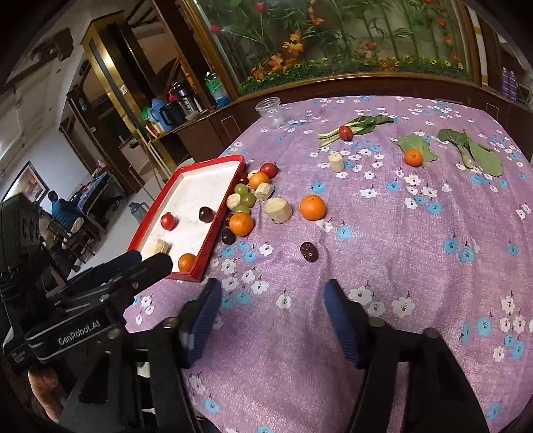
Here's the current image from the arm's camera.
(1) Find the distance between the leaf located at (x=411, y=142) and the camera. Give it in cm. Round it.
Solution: That's 31 cm.
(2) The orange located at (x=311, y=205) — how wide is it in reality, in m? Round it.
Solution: Close to 0.04 m.
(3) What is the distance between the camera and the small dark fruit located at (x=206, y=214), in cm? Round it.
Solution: Roughly 35 cm from the viewpoint.
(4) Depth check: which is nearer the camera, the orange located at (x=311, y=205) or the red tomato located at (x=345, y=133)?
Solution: It's the orange.
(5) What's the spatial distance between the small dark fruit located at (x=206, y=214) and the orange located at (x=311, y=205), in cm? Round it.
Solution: About 19 cm.
